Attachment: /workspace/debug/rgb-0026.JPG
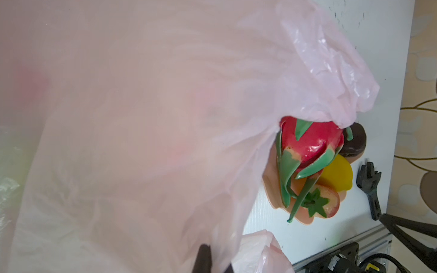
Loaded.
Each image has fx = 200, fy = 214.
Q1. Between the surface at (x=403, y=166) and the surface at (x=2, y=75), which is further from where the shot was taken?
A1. The surface at (x=403, y=166) lies farther out.

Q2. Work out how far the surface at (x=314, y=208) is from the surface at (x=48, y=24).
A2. roughly 16.2 inches

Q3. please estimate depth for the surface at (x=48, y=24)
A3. Roughly 8.1 inches.

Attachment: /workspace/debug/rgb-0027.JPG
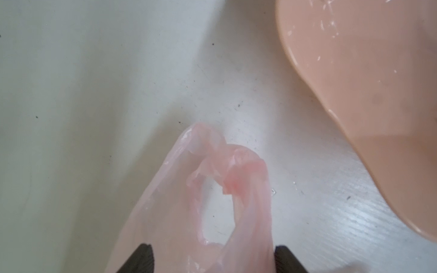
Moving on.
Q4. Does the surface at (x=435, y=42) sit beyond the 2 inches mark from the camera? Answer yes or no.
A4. Yes

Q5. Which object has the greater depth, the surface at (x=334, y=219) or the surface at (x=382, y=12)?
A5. That would be the surface at (x=334, y=219).

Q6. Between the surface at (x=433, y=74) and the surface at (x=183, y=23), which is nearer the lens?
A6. It looks like the surface at (x=433, y=74) is nearer.

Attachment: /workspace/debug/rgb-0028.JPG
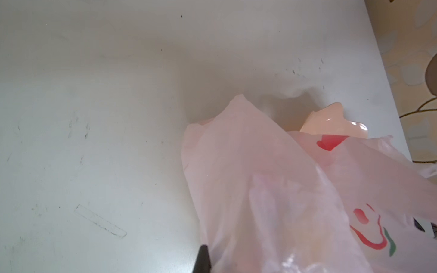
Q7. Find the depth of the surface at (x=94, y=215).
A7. Around 12.8 inches.

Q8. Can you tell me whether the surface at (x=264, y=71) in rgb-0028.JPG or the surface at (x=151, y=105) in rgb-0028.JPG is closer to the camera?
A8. The surface at (x=151, y=105) in rgb-0028.JPG, it seems.

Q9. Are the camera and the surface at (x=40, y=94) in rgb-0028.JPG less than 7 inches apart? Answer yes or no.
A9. No

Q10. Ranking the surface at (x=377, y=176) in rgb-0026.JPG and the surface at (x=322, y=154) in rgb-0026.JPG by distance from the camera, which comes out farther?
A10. the surface at (x=377, y=176) in rgb-0026.JPG

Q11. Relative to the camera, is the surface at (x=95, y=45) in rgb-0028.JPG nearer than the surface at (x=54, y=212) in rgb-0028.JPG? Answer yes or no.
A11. No

